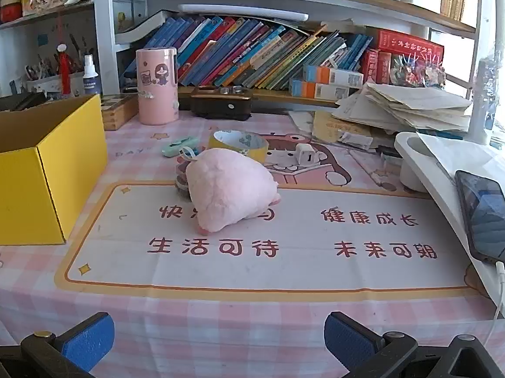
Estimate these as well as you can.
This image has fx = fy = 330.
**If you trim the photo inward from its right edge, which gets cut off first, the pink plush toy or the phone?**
The phone

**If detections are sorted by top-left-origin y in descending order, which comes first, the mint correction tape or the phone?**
The phone

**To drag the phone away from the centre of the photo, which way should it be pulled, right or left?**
Right

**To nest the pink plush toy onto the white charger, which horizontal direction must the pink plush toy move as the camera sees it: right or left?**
Right

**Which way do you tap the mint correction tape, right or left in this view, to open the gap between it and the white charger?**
Left

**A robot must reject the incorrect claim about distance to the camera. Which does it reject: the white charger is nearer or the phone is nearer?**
The white charger is nearer

